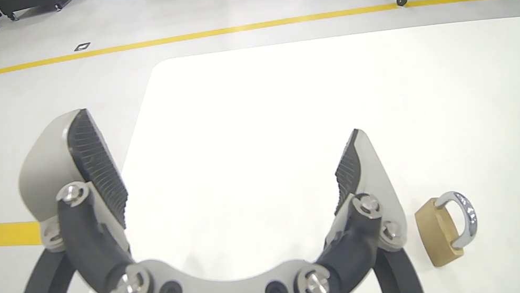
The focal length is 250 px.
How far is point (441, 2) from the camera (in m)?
1.899
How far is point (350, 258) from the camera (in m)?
0.069
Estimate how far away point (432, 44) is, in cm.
38.6
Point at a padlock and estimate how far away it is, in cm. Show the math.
Location: (443, 246)
Opposite edges: (436, 199), (461, 255)
Size in the image = sqrt((461 - 436)**2 + (255 - 199)**2) = 61 px
Physical size ~ 4.4 cm
Depth = focal length * physical size / size in the image = 250 * 4.4 / 61 = 18.0 cm
